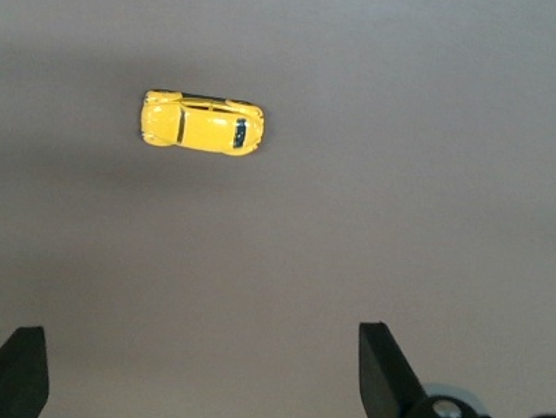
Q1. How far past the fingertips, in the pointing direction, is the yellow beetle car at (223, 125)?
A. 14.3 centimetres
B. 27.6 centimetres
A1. B

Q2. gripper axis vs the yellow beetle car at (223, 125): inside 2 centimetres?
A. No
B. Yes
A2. A

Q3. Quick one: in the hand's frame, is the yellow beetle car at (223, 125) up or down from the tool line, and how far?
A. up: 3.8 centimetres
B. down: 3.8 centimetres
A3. A

